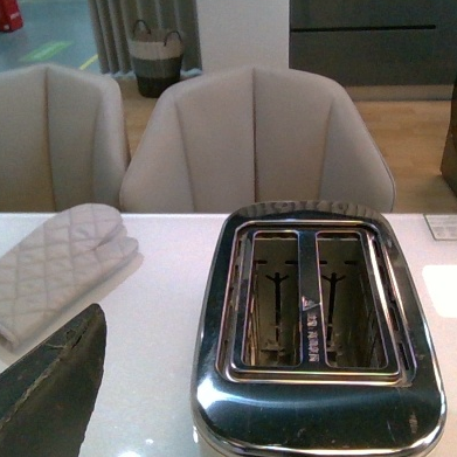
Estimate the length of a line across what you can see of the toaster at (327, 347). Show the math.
True span ~ 15.1 cm
Edge pixels: (195, 347), (431, 347)
Span in the image = 431 - 195 = 236 px
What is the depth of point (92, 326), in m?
0.092
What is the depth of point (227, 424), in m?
0.252
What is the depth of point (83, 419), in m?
0.089
